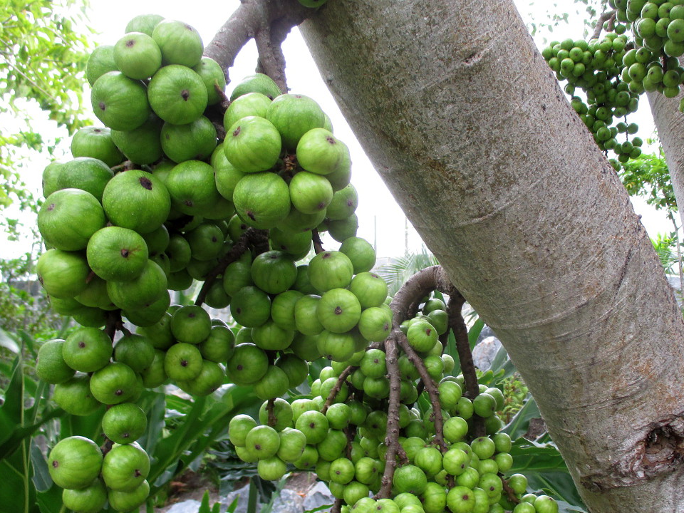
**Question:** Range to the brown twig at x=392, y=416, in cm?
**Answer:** Approximately 64.2 centimetres.

